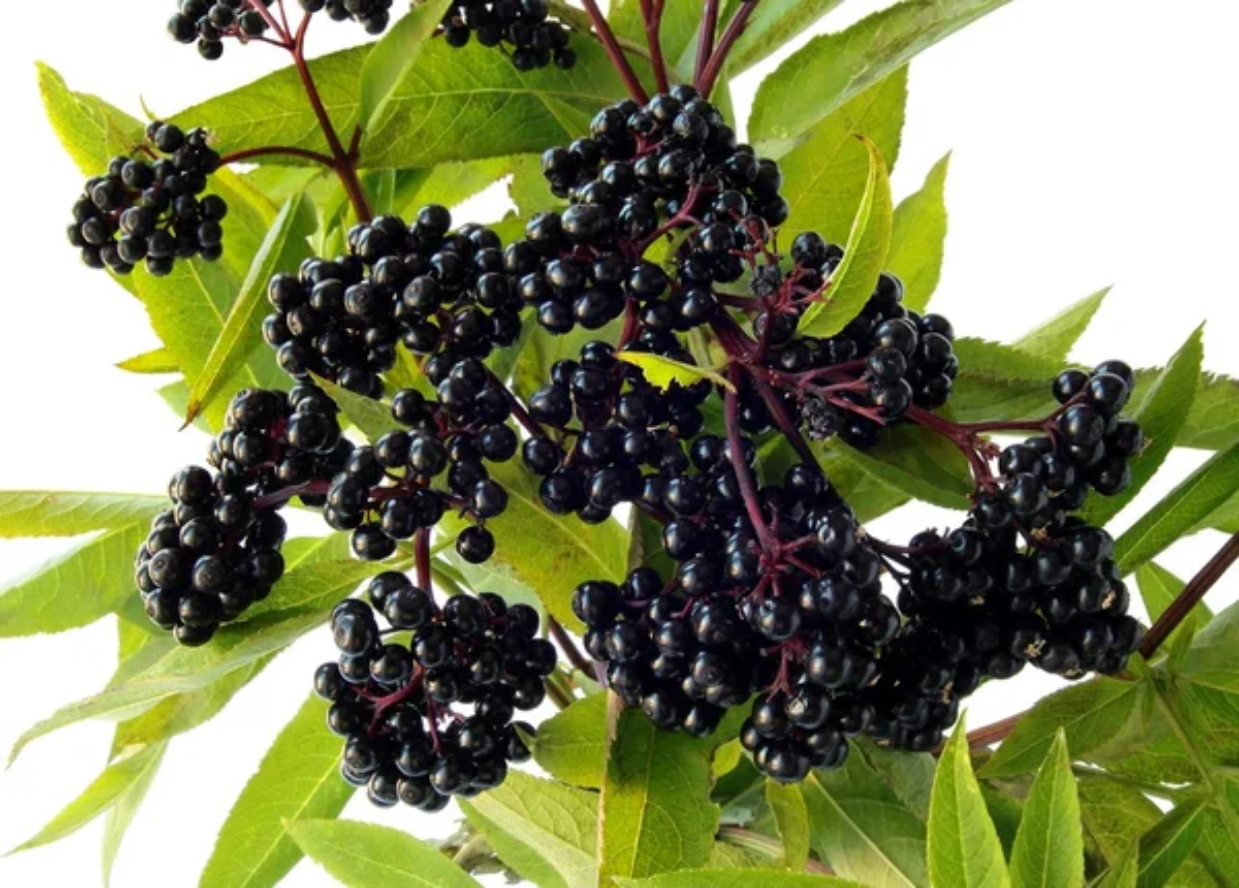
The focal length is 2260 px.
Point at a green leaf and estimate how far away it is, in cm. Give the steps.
Position in the image: (221, 649)
Edge pixels: (11, 756), (391, 566)
Size in pixels = √((391 - 11)² + (756 - 566)²) = 425 px
Real size ≈ 5.8 cm
Depth = focal length × real size / size in pixels = 2260 × 5.8 / 425 = 30.8 cm
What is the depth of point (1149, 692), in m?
0.33
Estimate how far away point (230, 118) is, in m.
0.35
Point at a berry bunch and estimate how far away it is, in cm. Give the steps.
Position in the image: (750, 614)
Edge pixels: (680, 478), (829, 763)
Size in pixels = √((829 - 680)² + (763 - 478)²) = 322 px
Real size ≈ 4.0 cm
Depth = focal length × real size / size in pixels = 2260 × 4.0 / 322 = 28.1 cm
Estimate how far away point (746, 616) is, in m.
0.27
